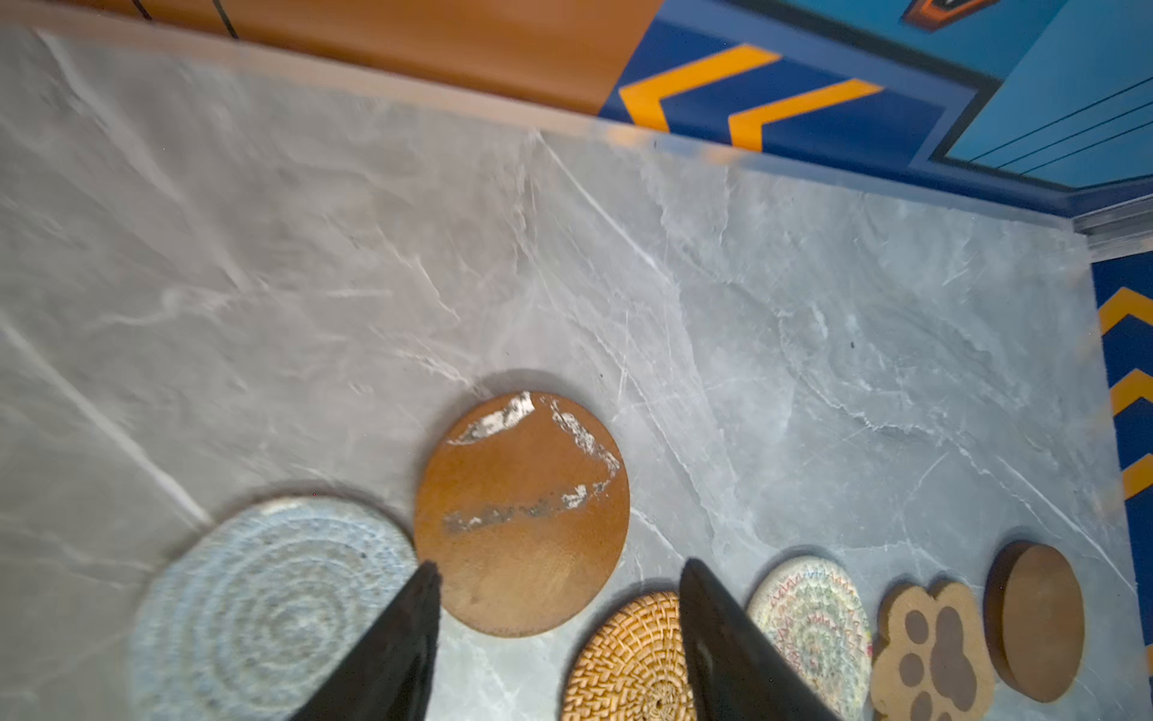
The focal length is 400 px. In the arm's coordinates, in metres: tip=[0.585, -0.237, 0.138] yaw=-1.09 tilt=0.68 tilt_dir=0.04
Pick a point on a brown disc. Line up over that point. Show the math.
Brown disc: at (522, 497)
Going straight down, the gripper lands at: (485, 498)
Gap right in the picture ≈ 0.018 m
Gap up in the picture ≈ 0.000 m
Picture right, in the arm's axes = (cos(yaw), sin(yaw)) = (cos(-1.09), sin(-1.09)) = (0.462, -0.887)
Picture up, in the arm's axes = (-sin(yaw), cos(yaw)) = (0.887, 0.462)
Move = gap right × picture right + gap up × picture up = 0.018 × (0.462, -0.887) + 0.000 × (0.887, 0.462) = (0.008, -0.016) m
Target = tip + move = (0.585, -0.237) + (0.008, -0.016) = (0.593, -0.253) m
Length of the move = √(0.008² + (-0.016)²) = 0.018 m
Lined up already (within 0.02 m)? 0.018 < 0.02, so yes
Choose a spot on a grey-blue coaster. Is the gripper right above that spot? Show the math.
Grey-blue coaster: at (254, 614)
Going straight down, the gripper lands at: (485, 498)
Gap right in the picture ≈ -0.093 m
Gap up in the picture ≈ -0.038 m
Picture right, in the arm's axes = (cos(yaw), sin(yaw)) = (cos(-1.09), sin(-1.09)) = (0.462, -0.887)
Picture up, in the arm's axes = (-sin(yaw), cos(yaw)) = (0.887, 0.462)
Move = gap right × picture right + gap up × picture up = -0.093 × (0.462, -0.887) + (-0.038) × (0.887, 0.462) = (-0.077, 0.065) m
Target = tip + move = (0.585, -0.237) + (-0.077, 0.065) = (0.508, -0.172) m
Length of the move = √((-0.077)² + 0.065²) = 0.101 m
Lined up (within 0.02 m)? 0.101 ≥ 0.02, so no
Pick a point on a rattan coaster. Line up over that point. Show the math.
Rattan coaster: at (630, 677)
Going straight down, the gripper lands at: (485, 498)
Gap right in the picture ≈ 0.080 m
Gap up in the picture ≈ -0.093 m
Picture right, in the arm's axes = (cos(yaw), sin(yaw)) = (cos(-1.09), sin(-1.09)) = (0.462, -0.887)
Picture up, in the arm's axes = (-sin(yaw), cos(yaw)) = (0.887, 0.462)
Move = gap right × picture right + gap up × picture up = 0.080 × (0.462, -0.887) + (-0.093) × (0.887, 0.462) = (-0.046, -0.114) m
Target = tip + move = (0.585, -0.237) + (-0.046, -0.114) = (0.539, -0.351) m
Length of the move = √((-0.046)² + (-0.114)²) = 0.123 m
Lined up already (within 0.02 m)? 0.123 ≥ 0.02, so no
